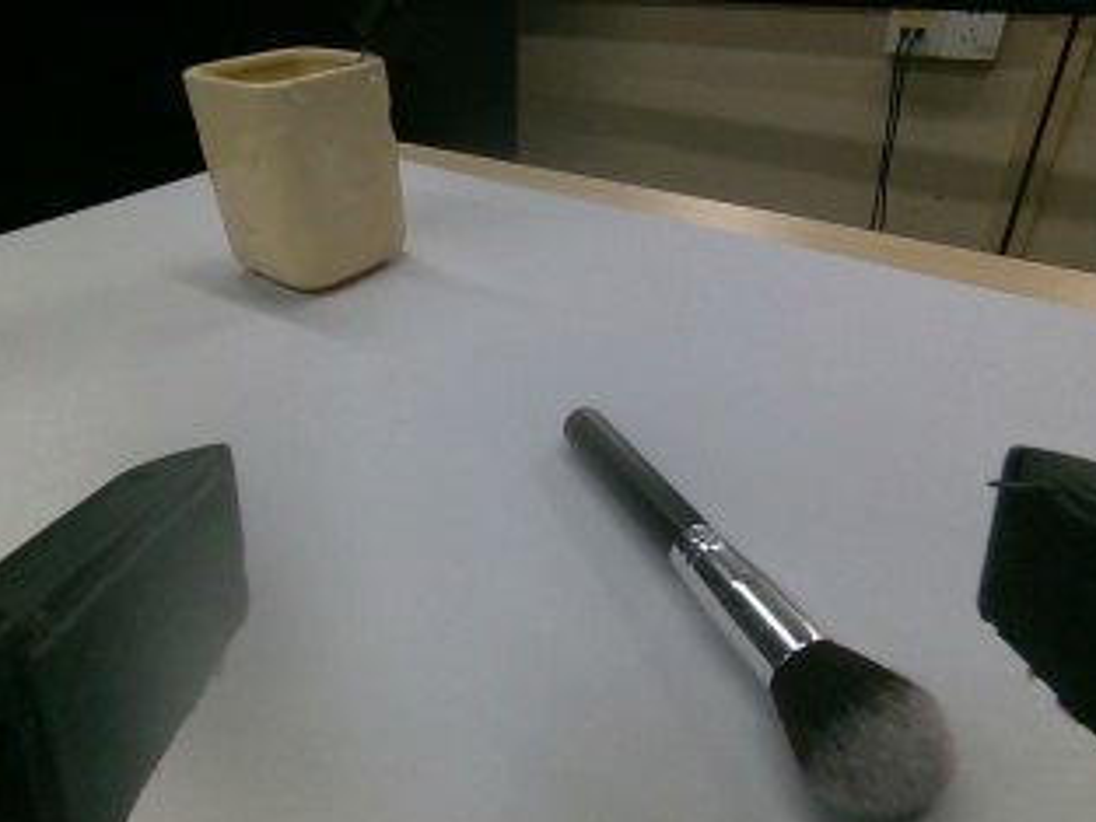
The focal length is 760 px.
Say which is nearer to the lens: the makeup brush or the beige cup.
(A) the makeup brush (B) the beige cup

(A) the makeup brush

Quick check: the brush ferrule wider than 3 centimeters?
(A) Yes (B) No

(B) No

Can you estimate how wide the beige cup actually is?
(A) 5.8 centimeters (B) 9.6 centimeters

(B) 9.6 centimeters

